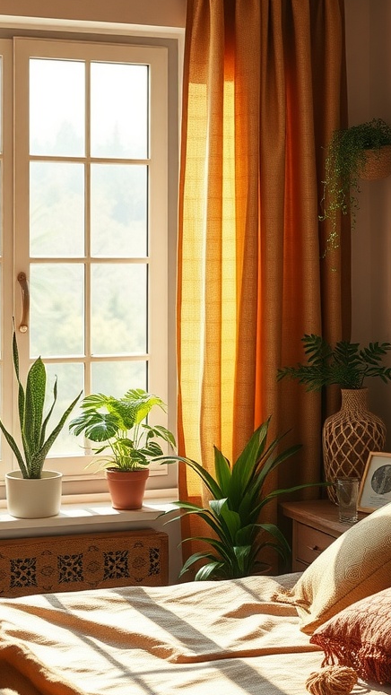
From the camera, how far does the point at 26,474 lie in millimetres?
3877

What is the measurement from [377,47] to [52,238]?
59.7 inches

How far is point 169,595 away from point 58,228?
1.75 metres

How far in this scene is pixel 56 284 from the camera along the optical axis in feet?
13.6

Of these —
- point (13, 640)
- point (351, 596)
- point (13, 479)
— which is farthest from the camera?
point (13, 479)

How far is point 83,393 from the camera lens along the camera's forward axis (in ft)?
13.9

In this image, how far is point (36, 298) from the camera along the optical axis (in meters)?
4.13

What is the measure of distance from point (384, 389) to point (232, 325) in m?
0.69

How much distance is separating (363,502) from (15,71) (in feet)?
6.75

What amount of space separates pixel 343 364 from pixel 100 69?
149cm

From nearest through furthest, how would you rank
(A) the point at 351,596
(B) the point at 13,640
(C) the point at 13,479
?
(B) the point at 13,640, (A) the point at 351,596, (C) the point at 13,479

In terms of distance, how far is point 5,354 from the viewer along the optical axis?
4.07 m

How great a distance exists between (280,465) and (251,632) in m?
1.63

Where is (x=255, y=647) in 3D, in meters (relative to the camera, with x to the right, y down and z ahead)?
(0.14, 0.71, 2.52)

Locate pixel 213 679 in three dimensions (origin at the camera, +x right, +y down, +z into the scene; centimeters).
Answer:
(4, 72, 234)

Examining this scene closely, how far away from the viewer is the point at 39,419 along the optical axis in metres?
3.81

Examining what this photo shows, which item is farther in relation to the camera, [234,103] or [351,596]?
[234,103]

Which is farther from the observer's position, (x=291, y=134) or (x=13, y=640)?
(x=291, y=134)

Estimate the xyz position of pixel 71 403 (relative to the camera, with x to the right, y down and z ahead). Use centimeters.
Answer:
(-48, 22, 411)

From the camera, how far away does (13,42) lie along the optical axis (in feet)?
13.2

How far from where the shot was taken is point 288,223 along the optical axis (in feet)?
13.8

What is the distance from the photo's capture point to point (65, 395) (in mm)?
4195

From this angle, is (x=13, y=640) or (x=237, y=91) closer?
(x=13, y=640)
